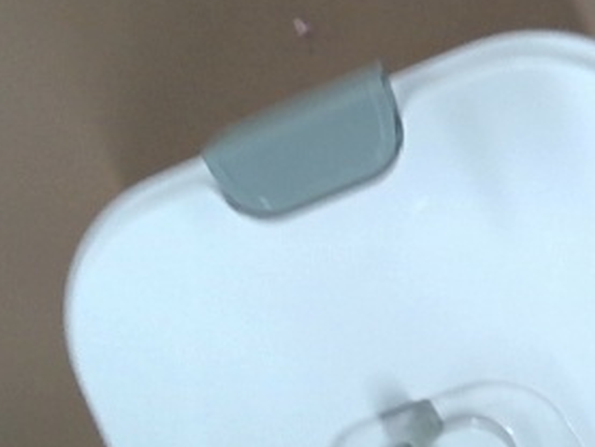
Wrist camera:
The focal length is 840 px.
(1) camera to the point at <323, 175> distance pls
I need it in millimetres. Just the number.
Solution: 260
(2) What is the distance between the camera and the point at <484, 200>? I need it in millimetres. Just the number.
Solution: 251
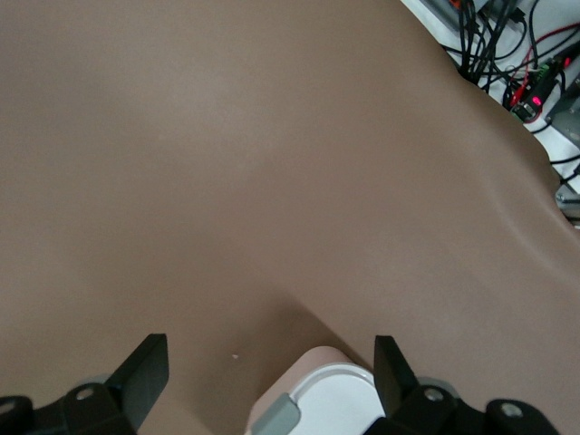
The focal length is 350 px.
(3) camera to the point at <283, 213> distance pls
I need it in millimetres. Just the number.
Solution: 559
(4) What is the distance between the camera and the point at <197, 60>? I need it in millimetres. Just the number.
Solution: 543
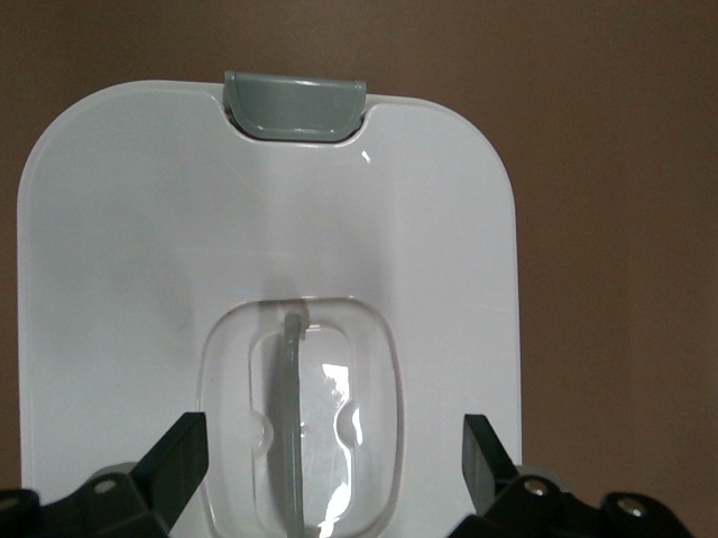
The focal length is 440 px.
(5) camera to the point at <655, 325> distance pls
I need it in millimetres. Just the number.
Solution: 423
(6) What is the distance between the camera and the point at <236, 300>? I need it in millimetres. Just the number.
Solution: 198
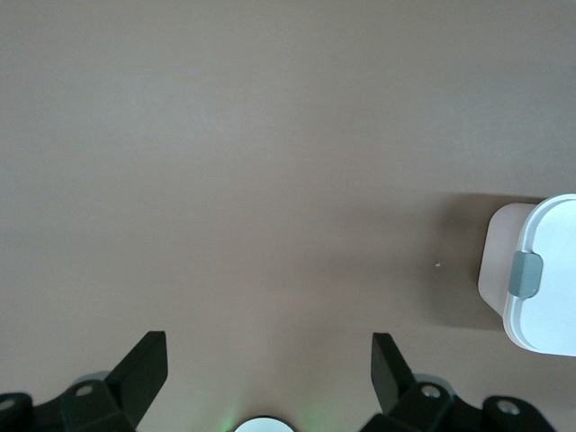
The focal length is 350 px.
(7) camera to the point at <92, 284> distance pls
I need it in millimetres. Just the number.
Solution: 662
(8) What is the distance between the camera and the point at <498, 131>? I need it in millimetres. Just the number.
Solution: 606
